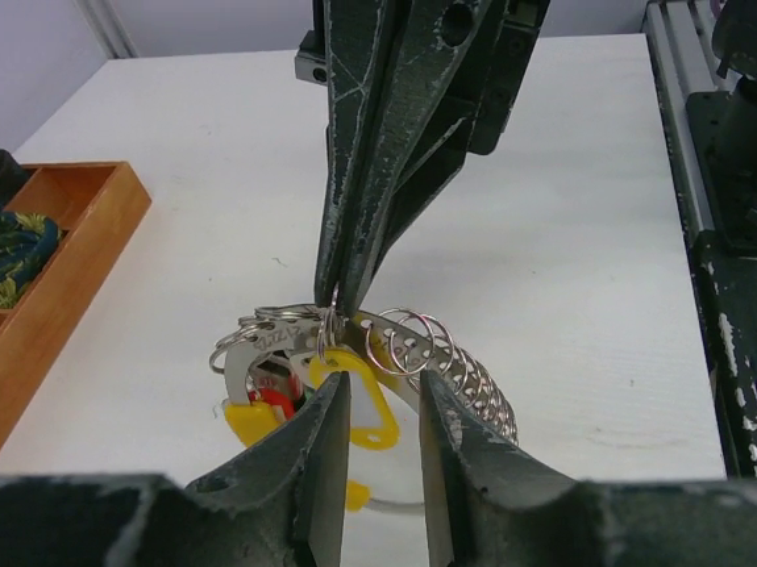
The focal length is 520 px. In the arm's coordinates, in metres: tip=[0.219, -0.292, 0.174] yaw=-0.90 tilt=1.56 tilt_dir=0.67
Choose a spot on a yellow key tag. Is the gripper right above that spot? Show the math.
Yellow key tag: pixel (378, 440)
Spot straight below the gripper: (401, 428)
Offset right in the image ≈ -0.009 m
Offset up in the image ≈ 0.000 m
Image right, in the arm's axes = (cos(yaw), sin(yaw)) = (cos(-0.90), sin(-0.90)) = (0.622, -0.783)
Image up, in the arm's axes = (-sin(yaw), cos(yaw)) = (0.783, 0.622)
Move = offset right * image right + offset up * image up = -0.009 * (0.622, -0.783) + 0.000 * (0.783, 0.622) = (-0.006, 0.007) m
New position = tip + move = (0.219, -0.292) + (-0.006, 0.007) = (0.213, -0.285) m
Length of the move = sqrt((-0.006)^2 + 0.007^2) = 0.009 m
Lined up (within 0.02 m)? 0.009 < 0.02, so yes
